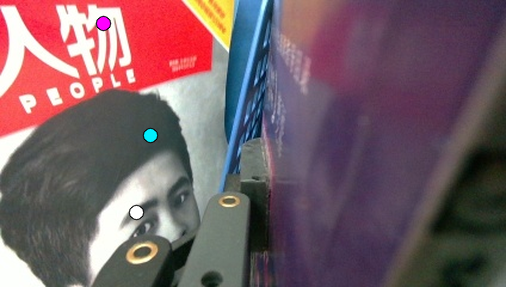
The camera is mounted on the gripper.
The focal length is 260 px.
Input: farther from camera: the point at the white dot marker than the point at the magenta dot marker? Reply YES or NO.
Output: YES
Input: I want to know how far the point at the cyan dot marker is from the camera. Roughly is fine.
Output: Approx. 0.16 meters
